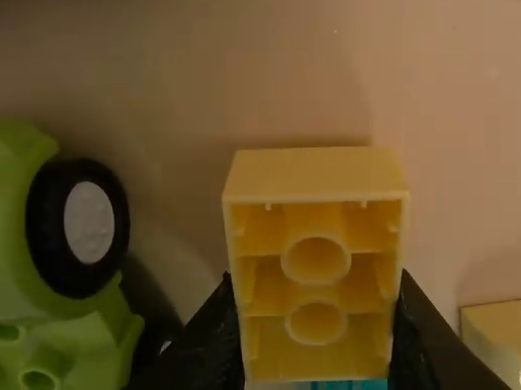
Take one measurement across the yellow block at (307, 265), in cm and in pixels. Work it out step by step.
Actual span ≈ 3.3 cm
Edge pixels: (229, 266), (400, 264)
Span in the image = sqrt((400 - 229)^2 + (266 - 264)^2) = 171 px
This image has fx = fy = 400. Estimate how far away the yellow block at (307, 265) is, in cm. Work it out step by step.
Distance = focal length * actual span / span in the image = 400 * 3.3 / 171 = 7.7 cm
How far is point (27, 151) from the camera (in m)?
0.073
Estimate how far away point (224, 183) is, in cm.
9.6
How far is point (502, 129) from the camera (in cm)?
8.9
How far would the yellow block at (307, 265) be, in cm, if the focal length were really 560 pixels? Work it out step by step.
Distance = focal length * actual span / span in the image = 560 * 3.3 / 171 = 10.8 cm
